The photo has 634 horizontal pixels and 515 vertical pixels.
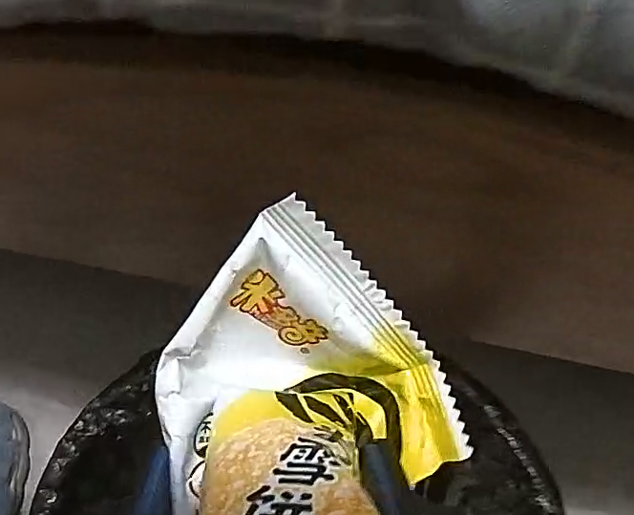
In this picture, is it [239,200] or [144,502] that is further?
[239,200]

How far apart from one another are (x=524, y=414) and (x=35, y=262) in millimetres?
525

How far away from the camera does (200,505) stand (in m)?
0.087

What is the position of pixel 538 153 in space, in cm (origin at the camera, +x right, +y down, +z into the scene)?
(6.3, -3.0, 15.8)

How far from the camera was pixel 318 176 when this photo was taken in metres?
0.192

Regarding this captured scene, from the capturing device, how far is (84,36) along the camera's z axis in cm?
15.4

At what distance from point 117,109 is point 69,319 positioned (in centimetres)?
43.5

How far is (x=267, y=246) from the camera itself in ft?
0.365

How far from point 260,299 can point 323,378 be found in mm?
22

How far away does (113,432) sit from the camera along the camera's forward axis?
10.88 inches

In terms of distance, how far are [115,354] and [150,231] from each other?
12.92 inches

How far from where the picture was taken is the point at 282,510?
8.0 centimetres

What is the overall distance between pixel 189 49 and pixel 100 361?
449mm

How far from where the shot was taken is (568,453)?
0.510m

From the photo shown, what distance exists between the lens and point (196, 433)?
4.24 inches

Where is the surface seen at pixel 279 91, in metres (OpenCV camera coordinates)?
(-0.010, -0.046, 0.159)

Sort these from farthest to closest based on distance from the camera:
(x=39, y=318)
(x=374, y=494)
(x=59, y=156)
(x=39, y=318)
(x=59, y=156)
(x=374, y=494)

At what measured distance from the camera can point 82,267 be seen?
0.580 metres

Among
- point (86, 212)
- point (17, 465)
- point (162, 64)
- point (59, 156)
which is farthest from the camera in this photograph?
point (17, 465)

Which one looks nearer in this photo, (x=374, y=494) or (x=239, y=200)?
(x=374, y=494)

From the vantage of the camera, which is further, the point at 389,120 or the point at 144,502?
the point at 389,120

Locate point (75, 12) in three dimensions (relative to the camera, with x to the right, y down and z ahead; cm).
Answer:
(-5.3, -5.6, 11.7)

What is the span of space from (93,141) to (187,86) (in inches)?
2.07
